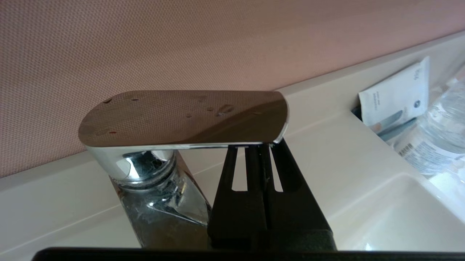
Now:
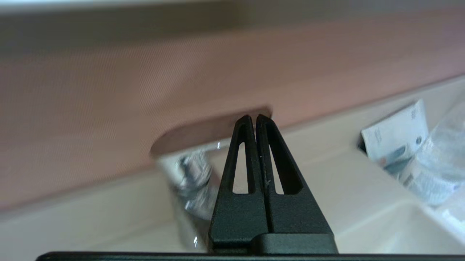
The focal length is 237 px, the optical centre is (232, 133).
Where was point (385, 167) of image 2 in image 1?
[379, 134]
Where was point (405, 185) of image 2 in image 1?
[402, 154]
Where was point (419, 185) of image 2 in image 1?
[418, 155]
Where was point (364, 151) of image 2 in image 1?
[358, 116]
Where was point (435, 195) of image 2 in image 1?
[434, 166]
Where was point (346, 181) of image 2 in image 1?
[340, 152]
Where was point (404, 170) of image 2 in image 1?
[402, 138]
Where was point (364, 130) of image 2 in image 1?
[361, 92]
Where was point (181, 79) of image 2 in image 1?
[125, 20]
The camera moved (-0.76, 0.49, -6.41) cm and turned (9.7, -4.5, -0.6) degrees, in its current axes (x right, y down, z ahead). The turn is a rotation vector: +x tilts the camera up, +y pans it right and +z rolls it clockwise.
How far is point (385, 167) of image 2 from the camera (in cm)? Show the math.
In image 1: (379, 134)
Lens distortion: small
Corrected for the turn = (379, 134) rotated by (-9.7, 4.5, 0.6) degrees = (409, 178)
Shift in x = 409 - 385 = 24 px
Pixels from centre = 409 - 232 = 177 px
Depth = (focal length * move right - pixels from centre * move ahead) / shift = (237 * (-0.76) - 177 * (-6.41)) / 24 = (-180.12 - (-1134.57)) / 24 = 954.45 / 24 = 39.8 cm
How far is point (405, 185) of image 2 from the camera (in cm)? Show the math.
In image 1: (402, 154)
Lens distortion: small
Corrected for the turn = (402, 154) rotated by (-9.7, 4.5, 0.6) degrees = (438, 200)
Shift in x = 438 - 405 = 33 px
Pixels from centre = 438 - 232 = 206 px
Depth = (focal length * move right - pixels from centre * move ahead) / shift = (237 * (-0.76) - 206 * (-6.41)) / 33 = (-180.12 - (-1320.46)) / 33 = 1140.34 / 33 = 34.6 cm
